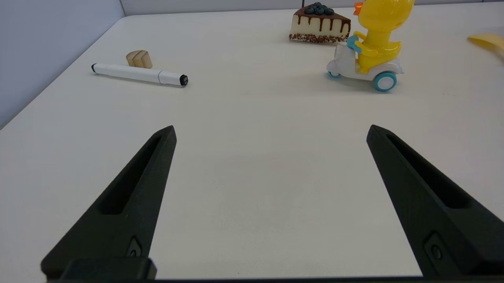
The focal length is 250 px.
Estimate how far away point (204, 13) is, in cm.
58.3
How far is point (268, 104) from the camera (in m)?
0.309
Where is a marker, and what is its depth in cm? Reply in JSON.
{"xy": [162, 77], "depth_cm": 34.5}
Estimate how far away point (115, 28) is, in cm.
54.0
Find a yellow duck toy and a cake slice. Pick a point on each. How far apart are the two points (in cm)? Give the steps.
Yellow duck toy: at (384, 14), depth ~ 26.7 cm
Cake slice: at (321, 26), depth ~ 40.6 cm
Difference across the image ~ 6.0 cm
Depth difference = 40.6 - 26.7 = 13.9 cm
Total distance = sqrt(difference across the image**2 + depth difference**2) = sqrt(6.0**2 + 13.9**2) = 15.1 cm
